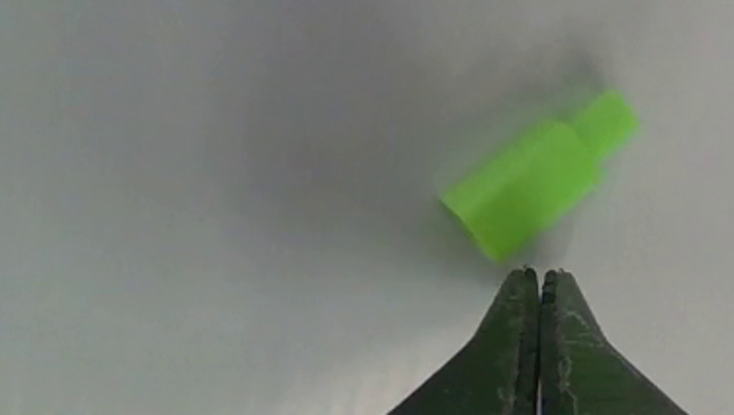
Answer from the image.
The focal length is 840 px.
depth of pixel (343, 275):
14.7 centimeters.
pixel (14, 53) z distance from camera:
12.9 centimeters.
depth at pixel (574, 306):
12.0 centimeters.
pixel (396, 26) depth value:
13.7 centimeters.
pixel (335, 361) camera distance:
15.1 centimeters.
Euclidean distance pixel (14, 53) to pixel (335, 361):
6.8 centimeters.
distance camera to pixel (642, 183):
15.3 centimeters.
